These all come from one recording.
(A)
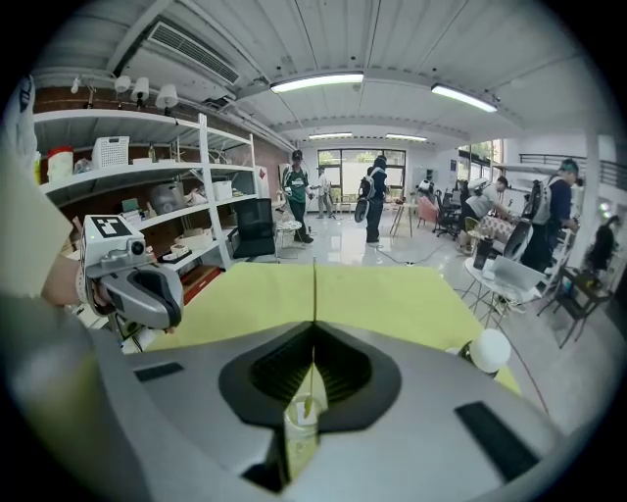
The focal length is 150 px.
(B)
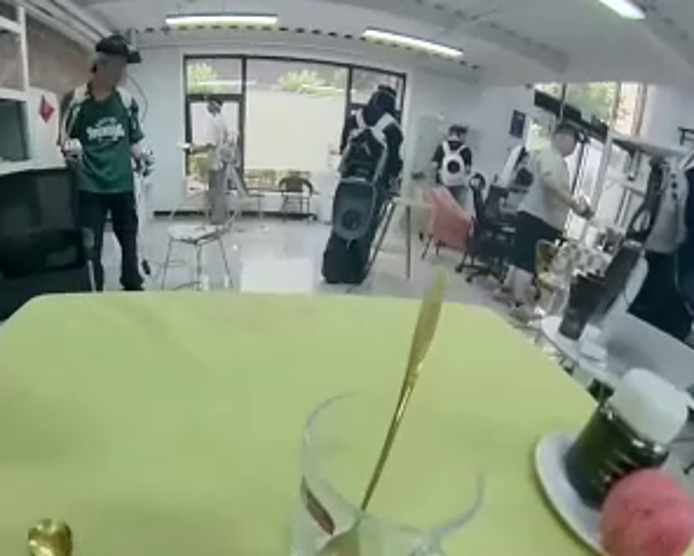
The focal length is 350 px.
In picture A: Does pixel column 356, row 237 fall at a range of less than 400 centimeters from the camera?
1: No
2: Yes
2
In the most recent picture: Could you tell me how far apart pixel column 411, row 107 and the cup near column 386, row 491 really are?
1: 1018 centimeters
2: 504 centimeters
2
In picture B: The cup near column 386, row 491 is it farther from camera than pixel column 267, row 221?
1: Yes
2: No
2
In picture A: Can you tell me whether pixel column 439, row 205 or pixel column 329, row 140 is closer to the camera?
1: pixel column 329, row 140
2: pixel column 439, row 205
2
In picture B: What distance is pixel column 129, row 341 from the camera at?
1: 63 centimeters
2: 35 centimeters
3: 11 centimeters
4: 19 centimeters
2
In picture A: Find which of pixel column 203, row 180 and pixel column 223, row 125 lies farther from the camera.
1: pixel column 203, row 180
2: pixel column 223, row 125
2
